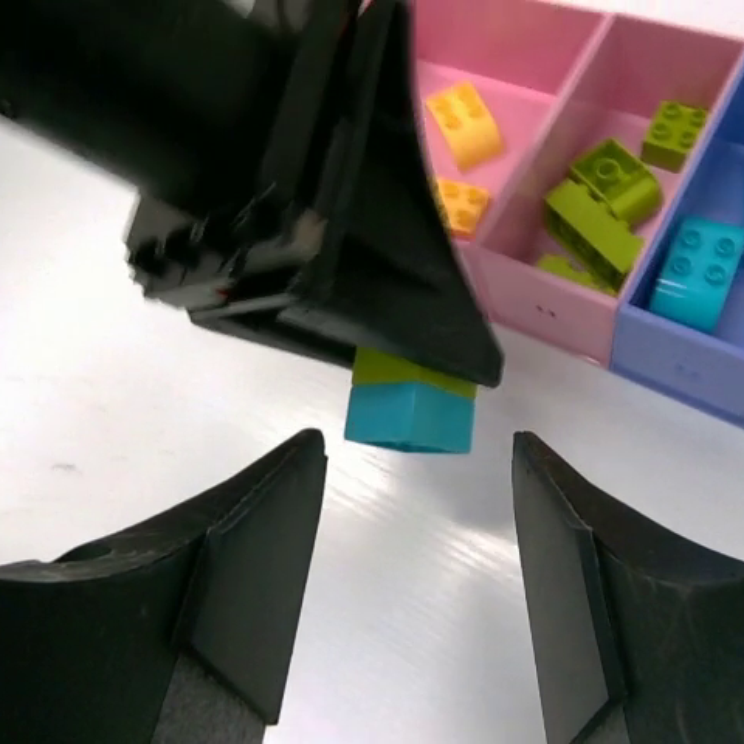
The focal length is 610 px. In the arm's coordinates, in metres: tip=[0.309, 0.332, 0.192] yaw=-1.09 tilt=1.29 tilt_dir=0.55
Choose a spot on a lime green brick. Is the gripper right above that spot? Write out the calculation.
Lime green brick: pixel (375, 368)
Where the gripper would land: (505, 542)
Offset right in the image ≈ -0.025 m
Offset up in the image ≈ 0.039 m
Image right, in the arm's axes = (cos(yaw), sin(yaw)) = (cos(-1.09), sin(-1.09)) = (0.462, -0.887)
Image up, in the arm's axes = (-sin(yaw), cos(yaw)) = (0.887, 0.462)
Move = offset right × image right + offset up × image up = -0.025 × (0.462, -0.887) + 0.039 × (0.887, 0.462) = (0.023, 0.040) m
Target = tip + move = (0.309, 0.332) + (0.023, 0.040) = (0.332, 0.372) m
Length of the move = √(0.023² + 0.040²) = 0.046 m
Lined up (within 0.02 m)? 0.046 ≥ 0.02, so no
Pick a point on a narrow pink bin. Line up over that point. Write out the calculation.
Narrow pink bin: pixel (640, 62)
Where the gripper would land: (505, 542)
Offset right in the image ≈ 0.093 m
Offset up in the image ≈ 0.257 m
Image right, in the arm's axes = (cos(yaw), sin(yaw)) = (cos(-1.09), sin(-1.09)) = (0.462, -0.887)
Image up, in the arm's axes = (-sin(yaw), cos(yaw)) = (0.887, 0.462)
Move = offset right × image right + offset up × image up = 0.093 × (0.462, -0.887) + 0.257 × (0.887, 0.462) = (0.271, 0.036) m
Target = tip + move = (0.309, 0.332) + (0.271, 0.036) = (0.580, 0.368) m
Length of the move = √(0.271² + 0.036²) = 0.273 m
Already lined up (within 0.02 m)? 0.273 ≥ 0.02, so no
